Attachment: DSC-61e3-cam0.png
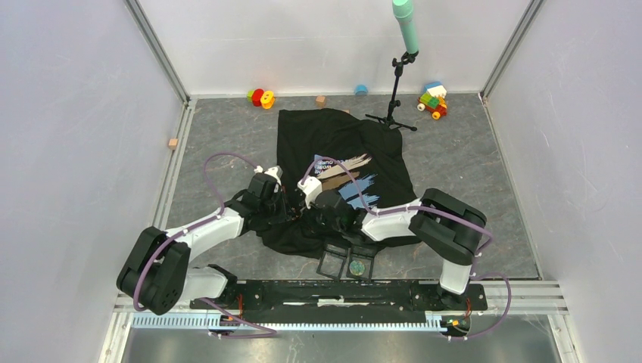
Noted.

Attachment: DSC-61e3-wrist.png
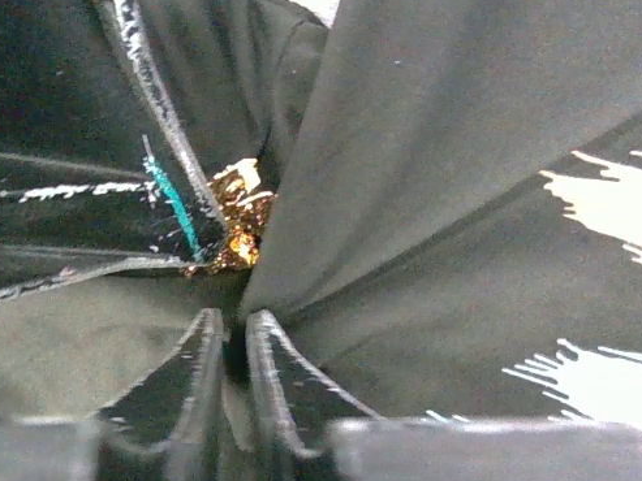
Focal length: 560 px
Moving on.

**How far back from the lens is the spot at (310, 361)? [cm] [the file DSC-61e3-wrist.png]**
10.4 cm

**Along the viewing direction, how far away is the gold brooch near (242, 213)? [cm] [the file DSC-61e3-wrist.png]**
15.0 cm

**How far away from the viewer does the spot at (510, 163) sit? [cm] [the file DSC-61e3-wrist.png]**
16.9 cm

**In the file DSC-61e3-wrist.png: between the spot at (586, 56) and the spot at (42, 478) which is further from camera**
the spot at (586, 56)

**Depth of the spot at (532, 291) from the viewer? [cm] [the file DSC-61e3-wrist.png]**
16.6 cm

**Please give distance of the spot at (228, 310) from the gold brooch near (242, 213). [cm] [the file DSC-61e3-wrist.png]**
3.2 cm

